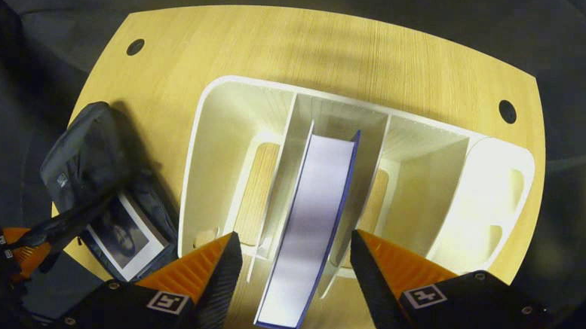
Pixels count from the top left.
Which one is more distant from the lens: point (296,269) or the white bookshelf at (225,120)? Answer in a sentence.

Of point (296,269) and the white bookshelf at (225,120), the one farther from the camera is the white bookshelf at (225,120).

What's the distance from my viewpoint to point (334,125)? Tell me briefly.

From the lens, point (334,125) is about 0.239 m away.

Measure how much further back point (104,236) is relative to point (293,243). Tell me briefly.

The extra depth of point (104,236) over point (293,243) is 0.206 m.

